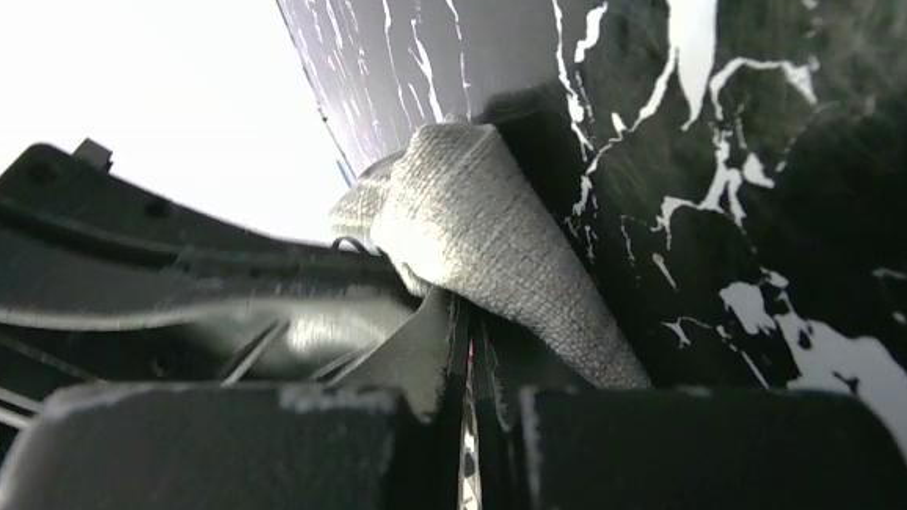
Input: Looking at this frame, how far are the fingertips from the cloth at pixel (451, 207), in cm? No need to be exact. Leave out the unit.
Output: 5
